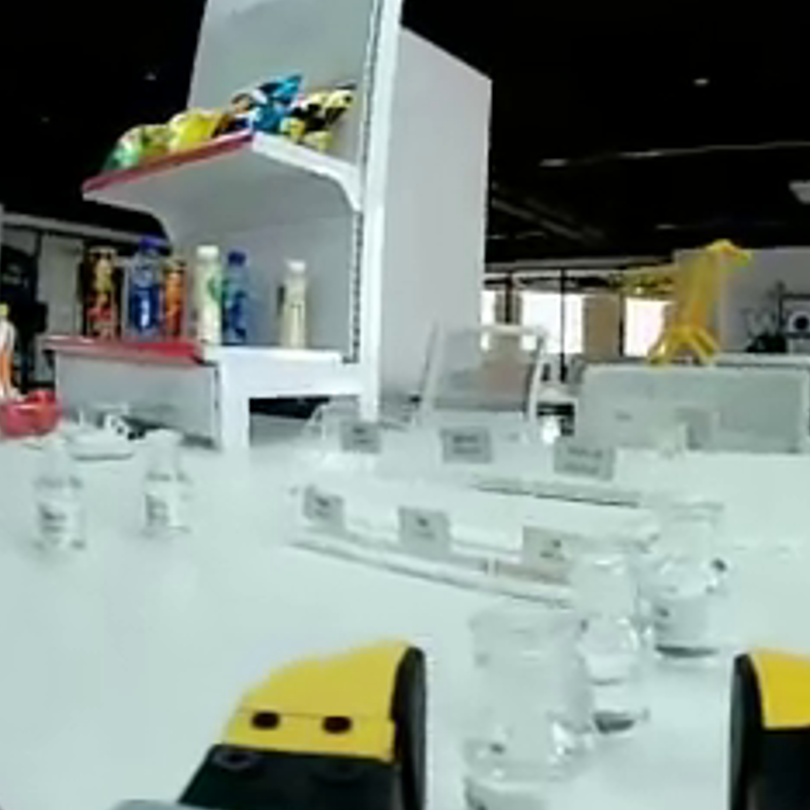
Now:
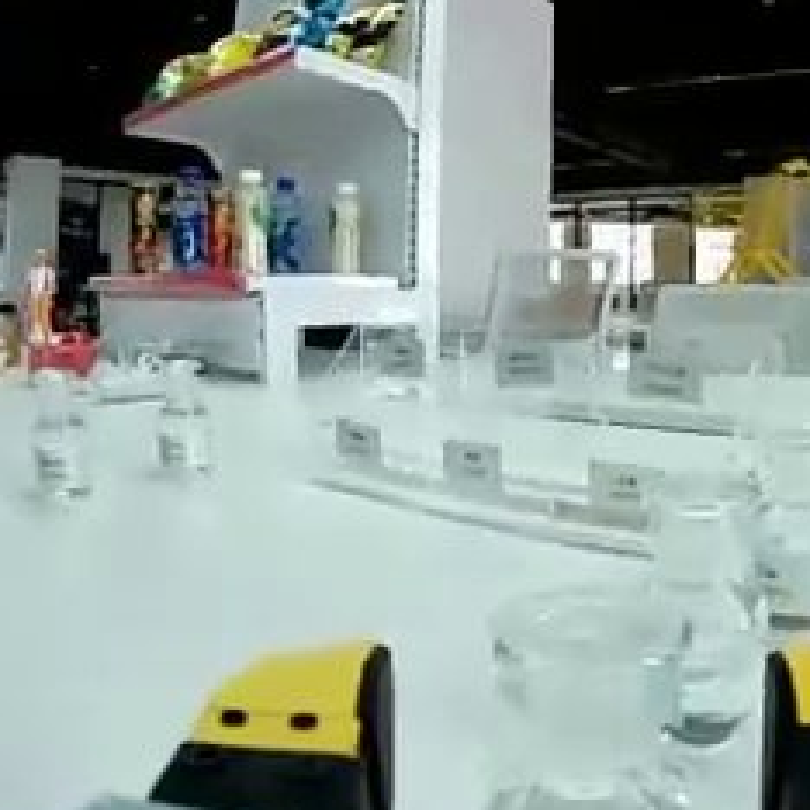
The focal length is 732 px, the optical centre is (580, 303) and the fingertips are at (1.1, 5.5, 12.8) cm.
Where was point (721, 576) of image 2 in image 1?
[616, 611]
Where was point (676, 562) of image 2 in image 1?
[587, 604]
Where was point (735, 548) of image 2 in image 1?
[630, 591]
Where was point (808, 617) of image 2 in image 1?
[693, 648]
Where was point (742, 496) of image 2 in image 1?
[638, 552]
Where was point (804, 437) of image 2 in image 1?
[690, 509]
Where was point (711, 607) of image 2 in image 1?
[610, 633]
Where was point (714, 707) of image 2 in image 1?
[618, 707]
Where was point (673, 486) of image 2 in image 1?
[591, 546]
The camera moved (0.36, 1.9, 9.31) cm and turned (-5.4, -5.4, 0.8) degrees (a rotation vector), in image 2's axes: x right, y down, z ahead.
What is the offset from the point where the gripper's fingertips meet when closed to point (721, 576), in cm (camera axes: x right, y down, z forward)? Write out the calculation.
Same point in image 1: (616, 611)
Lens distortion: too large to triangulate
Estimated depth ≈ 20.8 cm
Right of the camera ≈ 4.3 cm
Down from the camera ≈ 8.3 cm
Offset = (right, down, depth) − fingertips = (4.3, 8.3, 20.8) − (1.1, 5.5, 12.8) = (3.2, 2.8, 8.0) cm
Between the fingers? no
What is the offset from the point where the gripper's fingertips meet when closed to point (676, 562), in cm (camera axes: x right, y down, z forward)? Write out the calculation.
Same point in image 1: (587, 604)
Lens distortion: too large to triangulate
Estimated depth ≈ 21.0 cm
Right of the camera ≈ 2.9 cm
Down from the camera ≈ 7.8 cm
Offset = (right, down, depth) − fingertips = (2.9, 7.8, 21.0) − (1.1, 5.5, 12.8) = (1.8, 2.3, 8.2) cm
Between the fingers? no
